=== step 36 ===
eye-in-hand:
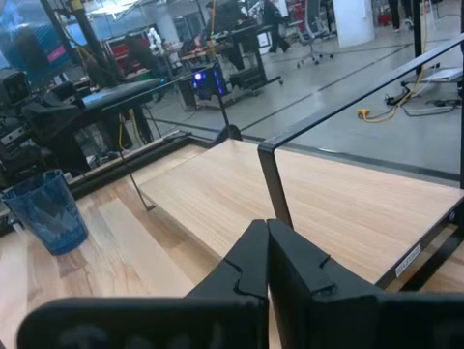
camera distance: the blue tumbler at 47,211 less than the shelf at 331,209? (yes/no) no
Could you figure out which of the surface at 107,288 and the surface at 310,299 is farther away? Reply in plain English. Depth comparison of the surface at 107,288 and the surface at 310,299: the farther is the surface at 107,288.
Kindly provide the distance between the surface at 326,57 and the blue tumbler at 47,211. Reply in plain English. The estimated distance from the blue tumbler at 47,211 to the surface at 326,57 is 5187 mm.
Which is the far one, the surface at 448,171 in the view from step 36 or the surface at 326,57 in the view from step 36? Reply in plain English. Between the surface at 448,171 in the view from step 36 and the surface at 326,57 in the view from step 36, the one lying at greater depth is the surface at 326,57 in the view from step 36.
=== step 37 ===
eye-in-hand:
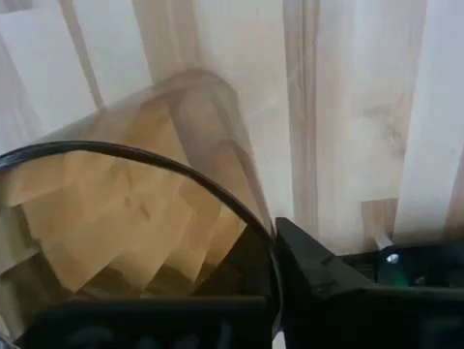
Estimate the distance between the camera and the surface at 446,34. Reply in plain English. The surface at 446,34 sits 197 mm from the camera.
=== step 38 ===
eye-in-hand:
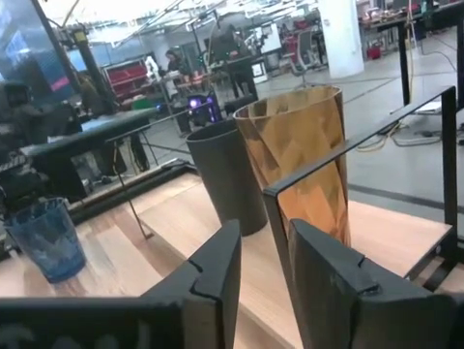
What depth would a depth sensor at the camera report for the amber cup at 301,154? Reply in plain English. The camera sees the amber cup at 301,154 at a depth of 235 mm.
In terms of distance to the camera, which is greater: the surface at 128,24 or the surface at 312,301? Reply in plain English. Measured from the camera, the farther of the surface at 128,24 and the surface at 312,301 is the surface at 128,24.
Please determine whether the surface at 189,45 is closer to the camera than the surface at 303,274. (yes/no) no
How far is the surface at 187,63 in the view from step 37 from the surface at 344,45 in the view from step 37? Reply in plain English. Measured in 3D, the distance from the surface at 187,63 in the view from step 37 to the surface at 344,45 in the view from step 37 is 102 mm.
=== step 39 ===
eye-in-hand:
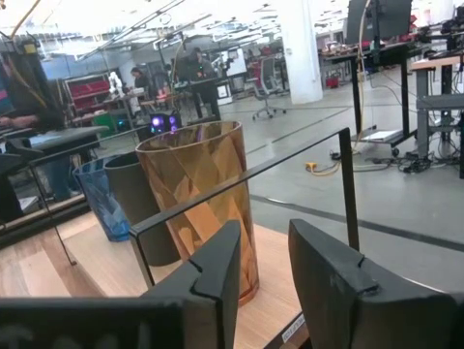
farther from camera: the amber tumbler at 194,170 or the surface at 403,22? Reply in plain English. Comparing the amber tumbler at 194,170 with the surface at 403,22, the object at greater depth is the surface at 403,22.
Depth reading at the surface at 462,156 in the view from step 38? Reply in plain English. The camera's distance to the surface at 462,156 in the view from step 38 comes out to 2331 mm.
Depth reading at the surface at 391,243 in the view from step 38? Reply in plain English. Looking through the camera, the surface at 391,243 in the view from step 38 is about 310 mm away.
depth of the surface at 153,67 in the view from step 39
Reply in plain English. The surface at 153,67 in the view from step 39 sits 4675 mm from the camera.
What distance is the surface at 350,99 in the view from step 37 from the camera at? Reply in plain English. By my estimate, the surface at 350,99 in the view from step 37 is 217 mm from the camera.
